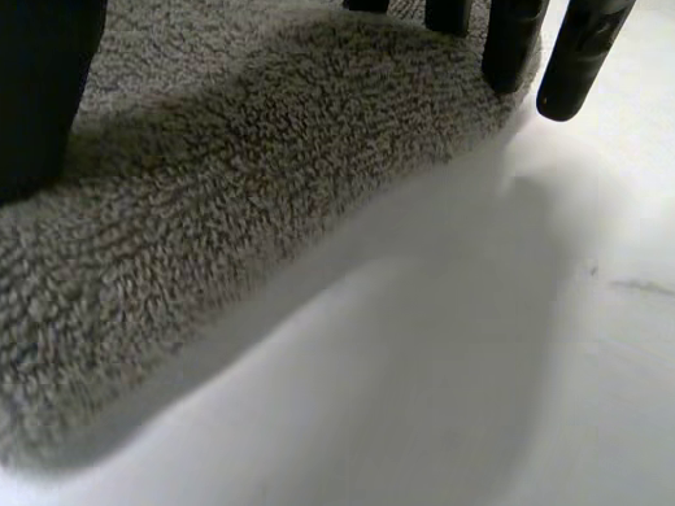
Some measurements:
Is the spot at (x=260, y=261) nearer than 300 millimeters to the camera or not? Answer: Yep
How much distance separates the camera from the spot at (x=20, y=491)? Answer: 87 millimeters
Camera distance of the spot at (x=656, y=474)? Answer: 105 millimeters
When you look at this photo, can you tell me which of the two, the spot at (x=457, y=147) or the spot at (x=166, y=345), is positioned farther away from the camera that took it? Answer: The spot at (x=457, y=147)
